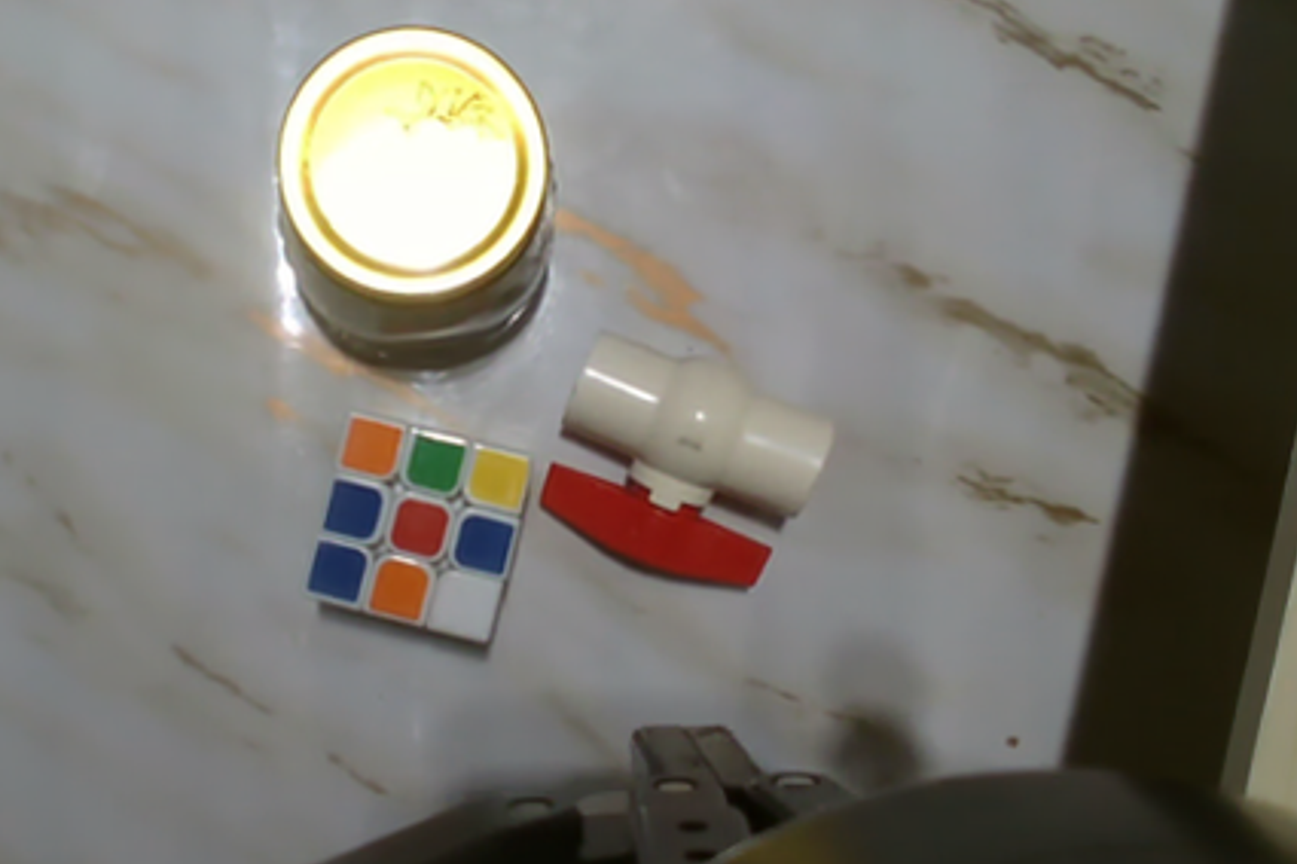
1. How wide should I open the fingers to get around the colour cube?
I'd say 5.4 cm.
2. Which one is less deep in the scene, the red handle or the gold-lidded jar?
The gold-lidded jar, by the look of it.
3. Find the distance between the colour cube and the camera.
Estimated at 38.6 cm.
